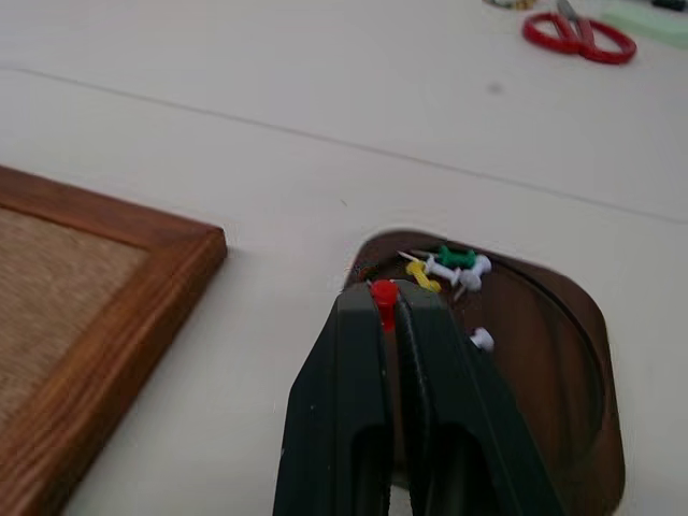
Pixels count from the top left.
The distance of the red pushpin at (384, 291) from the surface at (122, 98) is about 0.211 meters.
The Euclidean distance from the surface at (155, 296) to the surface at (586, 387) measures 0.139 meters.
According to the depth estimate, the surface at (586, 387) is 0.134 meters from the camera.
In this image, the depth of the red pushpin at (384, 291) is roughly 0.091 meters.
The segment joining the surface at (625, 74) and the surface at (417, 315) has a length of 0.348 meters.
